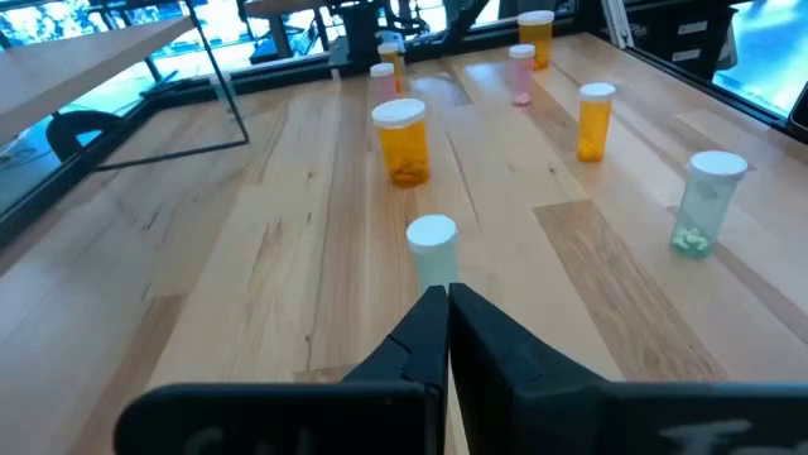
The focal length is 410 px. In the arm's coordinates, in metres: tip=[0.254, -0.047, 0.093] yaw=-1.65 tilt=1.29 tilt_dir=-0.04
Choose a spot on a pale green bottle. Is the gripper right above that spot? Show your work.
Pale green bottle: pixel (432, 248)
Spot straight below the gripper: below the image
Error right in the image ≈ -0.006 m
Error up in the image ≈ 0.088 m
Image right, in the arm's axes = (cos(yaw), sin(yaw)) = (cos(-1.65), sin(-1.65)) = (-0.079, -0.997)
Image up, in the arm's axes = (-sin(yaw), cos(yaw)) = (0.997, -0.079)
Move = error right * image right + error up * image up = -0.006 * (-0.079, -0.997) + 0.088 * (0.997, -0.079) = (0.088, -0.001) m
New position = tip + move = (0.254, -0.047) + (0.088, -0.001) = (0.342, -0.048) m
Distance to move = sqrt(0.088^2 + (-0.001)^2) = 0.088 m
Lined up (within 0.02 m)? 0.088 >= 0.02, so no
